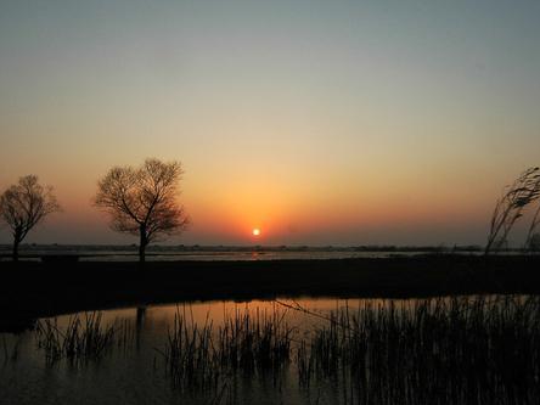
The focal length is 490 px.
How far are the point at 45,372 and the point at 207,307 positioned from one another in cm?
1258

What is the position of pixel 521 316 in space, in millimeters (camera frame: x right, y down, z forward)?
(4309, 1967, 8021)

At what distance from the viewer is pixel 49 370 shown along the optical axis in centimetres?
1124

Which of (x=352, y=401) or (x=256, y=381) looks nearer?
(x=352, y=401)

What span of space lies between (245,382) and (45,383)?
399 cm

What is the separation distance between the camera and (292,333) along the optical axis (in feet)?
46.8

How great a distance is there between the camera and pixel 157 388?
9.66 meters

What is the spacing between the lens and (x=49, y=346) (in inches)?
501

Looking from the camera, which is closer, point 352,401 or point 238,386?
point 352,401

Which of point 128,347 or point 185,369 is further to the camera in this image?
point 128,347

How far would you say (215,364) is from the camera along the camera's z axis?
397 inches

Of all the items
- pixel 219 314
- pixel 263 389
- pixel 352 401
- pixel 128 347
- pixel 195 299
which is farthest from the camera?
pixel 195 299

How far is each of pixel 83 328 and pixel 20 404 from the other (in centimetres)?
724

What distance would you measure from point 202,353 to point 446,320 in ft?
17.4

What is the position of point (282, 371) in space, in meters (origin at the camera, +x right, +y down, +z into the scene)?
(0.29, 3.72, 10.70)

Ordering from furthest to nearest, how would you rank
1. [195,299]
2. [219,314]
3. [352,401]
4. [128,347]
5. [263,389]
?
[195,299], [219,314], [128,347], [263,389], [352,401]

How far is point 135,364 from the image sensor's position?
11.6m

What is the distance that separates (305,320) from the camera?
16831mm

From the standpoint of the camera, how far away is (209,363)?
32.9 feet

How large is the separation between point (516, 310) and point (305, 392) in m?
4.14

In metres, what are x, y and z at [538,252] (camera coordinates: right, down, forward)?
(4.90, 0.92, 8.52)

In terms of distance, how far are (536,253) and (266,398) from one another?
5.71 metres

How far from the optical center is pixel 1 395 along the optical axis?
938 centimetres
